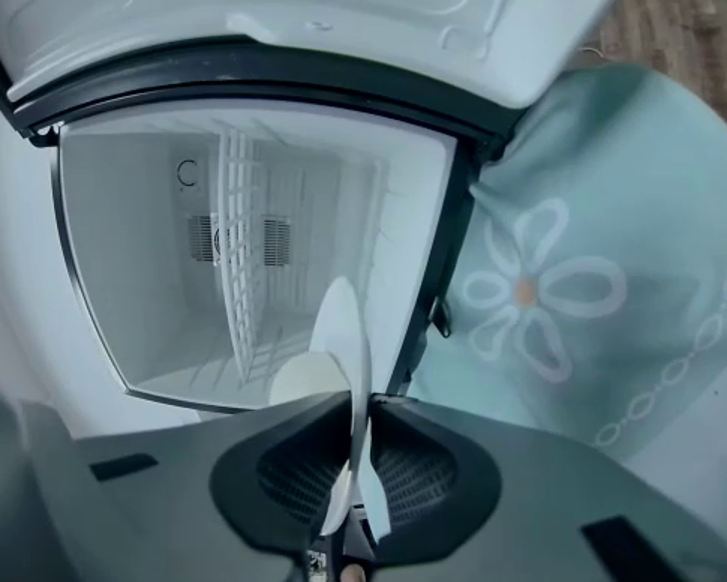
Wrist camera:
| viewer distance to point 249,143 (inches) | 9 |
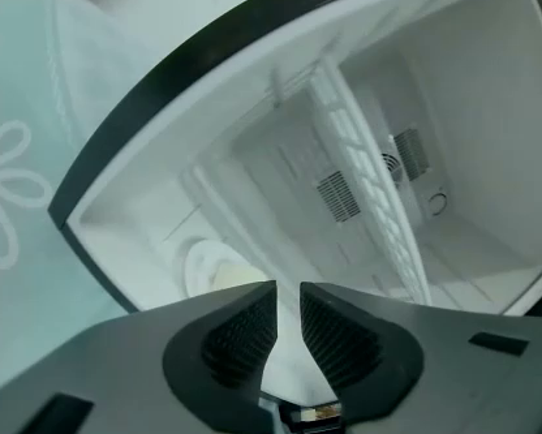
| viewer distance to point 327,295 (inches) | 4 |
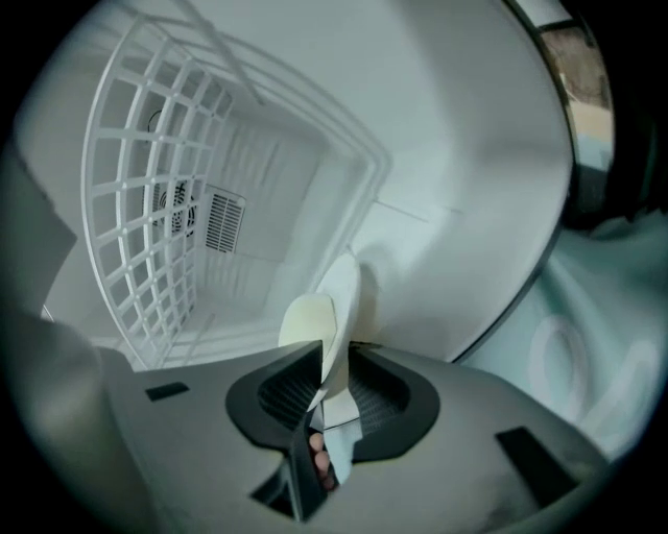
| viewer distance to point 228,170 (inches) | 7 |
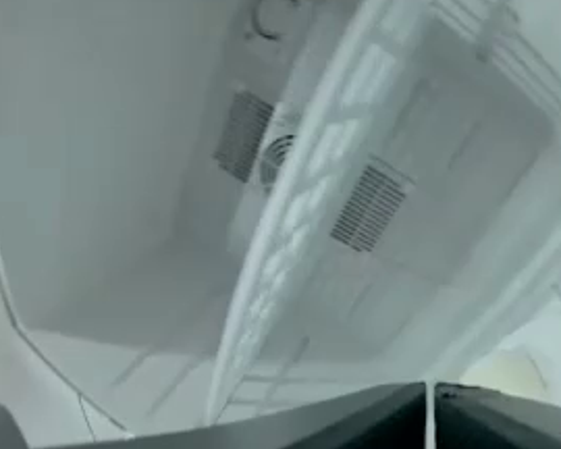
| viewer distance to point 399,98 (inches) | 10 |
